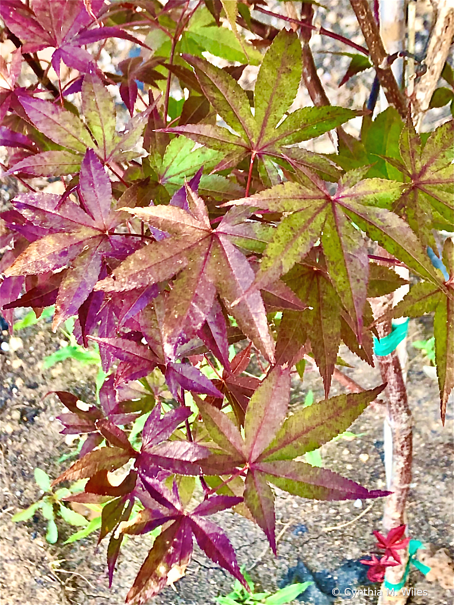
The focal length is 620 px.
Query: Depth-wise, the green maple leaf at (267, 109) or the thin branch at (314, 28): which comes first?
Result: Pretty sure it's the green maple leaf.
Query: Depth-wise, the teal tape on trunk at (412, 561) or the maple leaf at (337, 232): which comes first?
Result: Pretty sure it's the maple leaf.
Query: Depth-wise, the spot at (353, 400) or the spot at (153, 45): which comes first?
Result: Pretty sure it's the spot at (353, 400).
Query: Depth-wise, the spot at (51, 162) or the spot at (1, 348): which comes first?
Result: Pretty sure it's the spot at (51, 162).
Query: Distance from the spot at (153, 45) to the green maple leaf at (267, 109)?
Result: Estimated: 11.1cm.
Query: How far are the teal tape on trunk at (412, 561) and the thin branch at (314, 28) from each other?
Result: Estimated: 41.3cm.
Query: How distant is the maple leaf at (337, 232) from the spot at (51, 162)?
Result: Estimated: 13.5cm.
